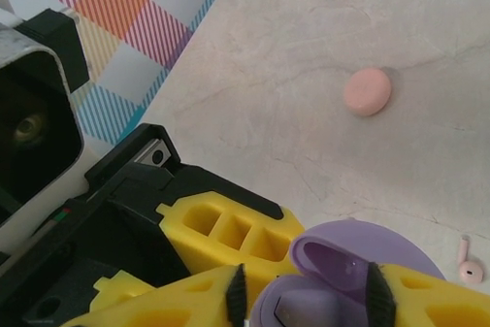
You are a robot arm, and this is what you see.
If a tracker's offset is estimated x minus true x (rightward positive), and it put the estimate on the round pink disc when the truth was the small pink earbud seen at (x=469, y=271), is the offset negative or positive?
a) negative b) positive
Answer:
a
Does nudging the small pink earbud seen at (x=469, y=271) on its left side, as the camera sees it, move it farther or closer, relative to the round pink disc?
a) closer b) farther
Answer:
b
